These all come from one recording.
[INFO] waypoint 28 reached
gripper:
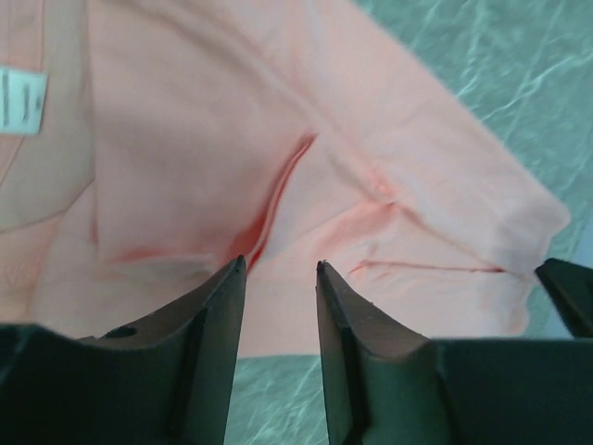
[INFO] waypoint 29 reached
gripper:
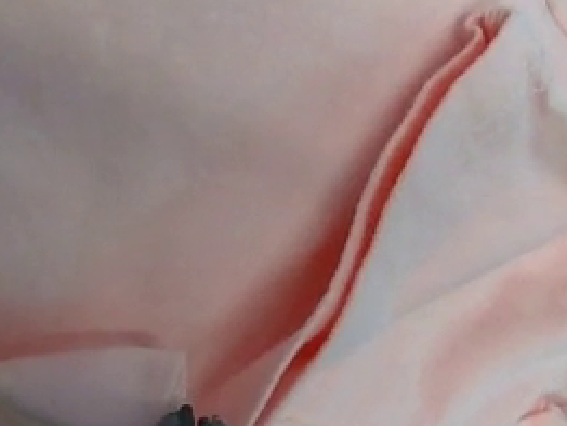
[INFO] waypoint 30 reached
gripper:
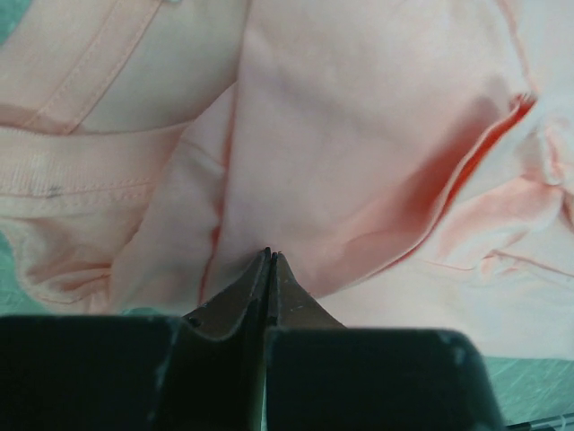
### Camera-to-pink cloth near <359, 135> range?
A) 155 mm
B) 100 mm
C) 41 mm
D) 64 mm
A) 155 mm

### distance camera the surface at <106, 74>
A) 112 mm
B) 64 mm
A) 112 mm

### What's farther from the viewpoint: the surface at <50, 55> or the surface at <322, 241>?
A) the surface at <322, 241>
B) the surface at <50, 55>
A) the surface at <322, 241>

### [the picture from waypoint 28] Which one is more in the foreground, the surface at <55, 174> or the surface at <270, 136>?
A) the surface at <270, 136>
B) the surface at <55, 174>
B) the surface at <55, 174>

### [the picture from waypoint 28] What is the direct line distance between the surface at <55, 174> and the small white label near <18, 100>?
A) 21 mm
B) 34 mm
B) 34 mm

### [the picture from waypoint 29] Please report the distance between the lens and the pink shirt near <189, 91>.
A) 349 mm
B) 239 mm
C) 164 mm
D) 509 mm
C) 164 mm

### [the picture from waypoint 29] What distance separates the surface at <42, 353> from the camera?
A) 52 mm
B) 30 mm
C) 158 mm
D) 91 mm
C) 158 mm

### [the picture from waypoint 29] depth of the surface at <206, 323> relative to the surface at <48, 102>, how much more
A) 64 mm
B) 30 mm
B) 30 mm

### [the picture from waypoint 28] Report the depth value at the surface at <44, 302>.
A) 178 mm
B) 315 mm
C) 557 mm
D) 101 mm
A) 178 mm

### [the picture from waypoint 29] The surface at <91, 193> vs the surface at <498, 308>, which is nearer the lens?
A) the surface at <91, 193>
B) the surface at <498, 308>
A) the surface at <91, 193>

